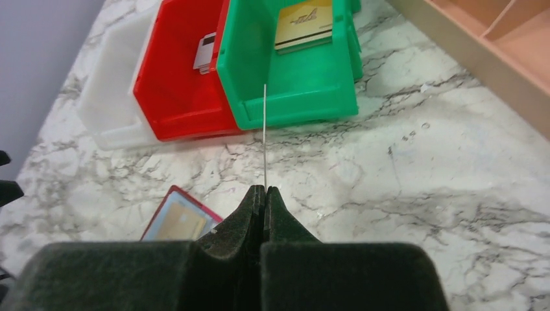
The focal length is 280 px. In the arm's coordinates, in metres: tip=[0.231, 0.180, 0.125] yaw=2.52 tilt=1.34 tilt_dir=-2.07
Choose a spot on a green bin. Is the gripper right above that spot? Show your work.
Green bin: pixel (310, 74)
Where the gripper would land: (332, 229)
Error right in the picture ≈ -0.006 m
Error up in the picture ≈ 0.165 m
Picture right, in the arm's axes = (cos(yaw), sin(yaw)) = (cos(2.52), sin(2.52)) = (-0.813, 0.582)
Picture up, in the arm's axes = (-sin(yaw), cos(yaw)) = (-0.582, -0.813)
Move = error right * picture right + error up * picture up = -0.006 * (-0.813, 0.582) + 0.165 * (-0.582, -0.813) = (-0.091, -0.138) m
Goal = tip + move = (0.231, 0.180) + (-0.091, -0.138) = (0.140, 0.042) m
Length of the move = sqrt((-0.091)^2 + (-0.138)^2) = 0.165 m
Lined up (within 0.02 m)? 0.165 >= 0.02, so no
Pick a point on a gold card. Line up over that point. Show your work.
Gold card: pixel (304, 24)
Where the gripper would land: (332, 229)
Error right in the picture ≈ -0.004 m
Error up in the picture ≈ 0.229 m
Picture right, in the arm's axes = (cos(yaw), sin(yaw)) = (cos(2.52), sin(2.52)) = (-0.813, 0.582)
Picture up, in the arm's axes = (-sin(yaw), cos(yaw)) = (-0.582, -0.813)
Move = error right * picture right + error up * picture up = -0.004 * (-0.813, 0.582) + 0.229 * (-0.582, -0.813) = (-0.130, -0.189) m
Goal = tip + move = (0.231, 0.180) + (-0.130, -0.189) = (0.101, -0.009) m
Length of the move = sqrt((-0.130)^2 + (-0.189)^2) = 0.229 m
Already lined up (within 0.02 m)? 0.229 >= 0.02, so no
